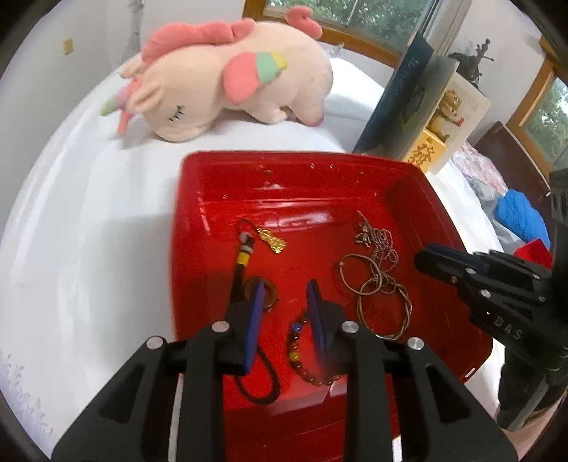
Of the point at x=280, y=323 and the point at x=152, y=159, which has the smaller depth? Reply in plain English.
The point at x=280, y=323 is in front.

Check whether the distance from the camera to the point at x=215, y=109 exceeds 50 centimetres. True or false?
False.

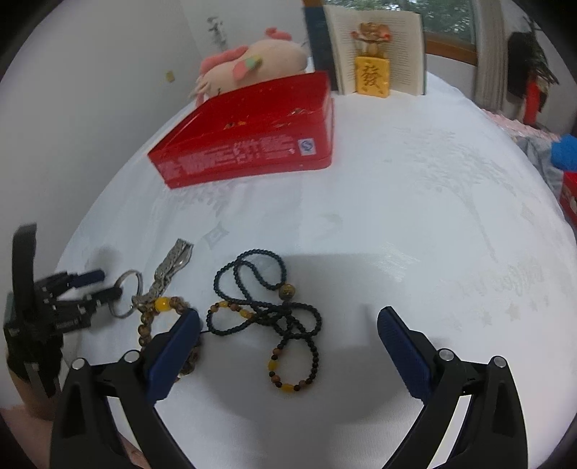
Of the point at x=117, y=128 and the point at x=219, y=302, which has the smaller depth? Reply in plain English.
The point at x=219, y=302 is in front.

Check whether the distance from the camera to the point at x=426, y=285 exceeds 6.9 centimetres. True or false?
True.

